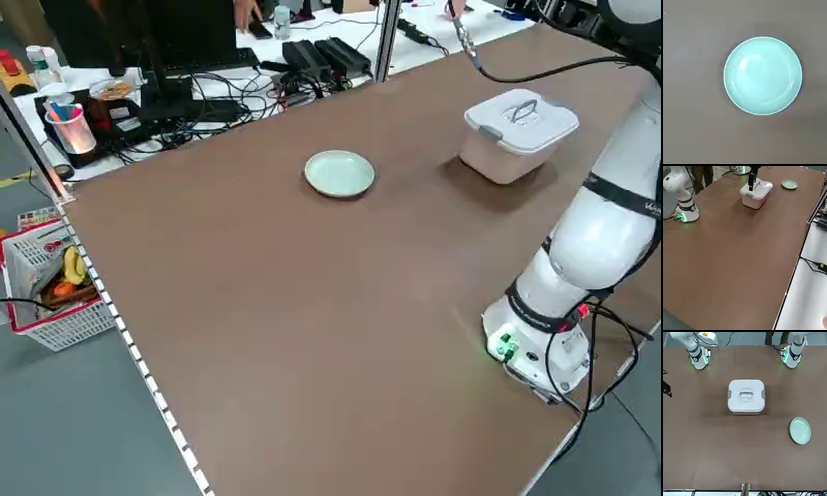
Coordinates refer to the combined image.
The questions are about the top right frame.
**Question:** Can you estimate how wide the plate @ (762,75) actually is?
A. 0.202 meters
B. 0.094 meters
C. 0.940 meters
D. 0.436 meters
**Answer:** A

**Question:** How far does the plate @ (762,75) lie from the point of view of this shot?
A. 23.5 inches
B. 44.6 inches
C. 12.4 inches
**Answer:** A

